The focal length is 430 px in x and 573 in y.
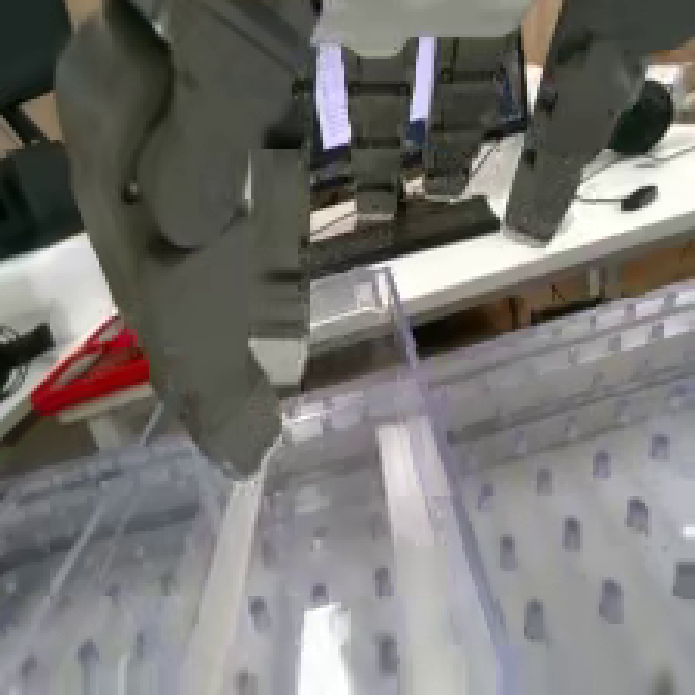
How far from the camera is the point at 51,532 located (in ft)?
0.81

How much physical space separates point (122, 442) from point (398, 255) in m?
0.48

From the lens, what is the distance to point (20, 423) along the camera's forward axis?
0.65 metres

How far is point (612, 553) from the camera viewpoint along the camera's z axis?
145 millimetres

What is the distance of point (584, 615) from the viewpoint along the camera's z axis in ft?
0.43

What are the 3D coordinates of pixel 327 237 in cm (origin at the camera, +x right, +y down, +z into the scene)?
(-5.1, -16.7, 87.0)

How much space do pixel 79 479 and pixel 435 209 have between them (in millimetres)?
694

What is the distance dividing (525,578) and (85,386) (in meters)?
0.59

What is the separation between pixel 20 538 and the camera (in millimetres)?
251

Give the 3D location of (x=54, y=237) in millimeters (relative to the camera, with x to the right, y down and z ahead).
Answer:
(-614, -169, 869)

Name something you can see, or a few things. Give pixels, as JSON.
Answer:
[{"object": "clear container", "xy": [417, 376]}]

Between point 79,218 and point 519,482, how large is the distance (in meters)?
1.03

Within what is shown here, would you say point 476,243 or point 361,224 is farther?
point 361,224

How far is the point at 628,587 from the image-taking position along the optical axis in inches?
5.34

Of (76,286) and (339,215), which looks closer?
(76,286)

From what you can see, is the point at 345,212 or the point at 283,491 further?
the point at 345,212

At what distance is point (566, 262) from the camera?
552 mm

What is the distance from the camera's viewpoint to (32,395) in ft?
1.91
